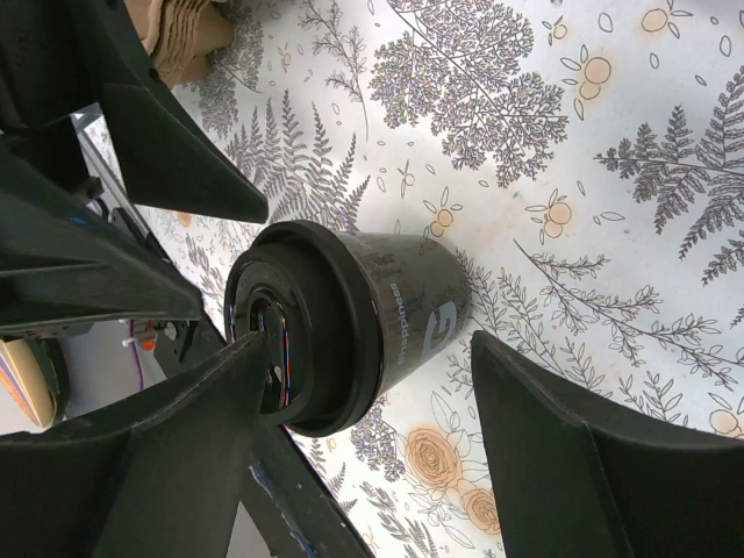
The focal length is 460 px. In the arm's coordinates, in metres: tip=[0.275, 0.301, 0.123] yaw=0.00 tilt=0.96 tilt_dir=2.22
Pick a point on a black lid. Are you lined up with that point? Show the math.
Black lid: at (298, 279)
Where the gripper would land if it went straight down: (511, 296)
Error right in the picture ~ -0.033 m
Error up in the picture ~ 0.018 m
Picture right, in the arm's axes = (cos(yaw), sin(yaw)) = (cos(0.00), sin(0.00)) = (1.000, 0.000)
Picture up, in the arm's axes = (-sin(yaw), cos(yaw)) = (0.000, 1.000)
Move = error right * picture right + error up * picture up = -0.033 * (1.000, 0.000) + 0.018 * (0.000, 1.000) = (-0.033, 0.018) m
New position = tip + move = (0.275, 0.301) + (-0.033, 0.018) = (0.242, 0.319) m
Distance to move = sqrt((-0.033)**2 + 0.018**2) = 0.038 m
Lined up (within 0.02 m)? 0.038 >= 0.02, so no
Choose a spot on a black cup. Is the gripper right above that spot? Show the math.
Black cup: at (355, 308)
Where the gripper would land if it went straight down: (511, 296)
Error right in the picture ~ -0.017 m
Error up in the picture ~ 0.007 m, ignoring height (the point only appears below the landing spot because of the viewpoint)
Picture right, in the arm's axes = (cos(yaw), sin(yaw)) = (cos(0.00), sin(0.00)) = (1.000, 0.000)
Picture up, in the arm's axes = (-sin(yaw), cos(yaw)) = (0.000, 1.000)
Move = error right * picture right + error up * picture up = -0.017 * (1.000, 0.000) + 0.007 * (0.000, 1.000) = (-0.017, 0.007) m
New position = tip + move = (0.275, 0.301) + (-0.017, 0.007) = (0.258, 0.308) m
Distance to move = sqrt((-0.017)**2 + 0.007**2) = 0.018 m
Lined up (within 0.02 m)? 0.018 < 0.02, so yes
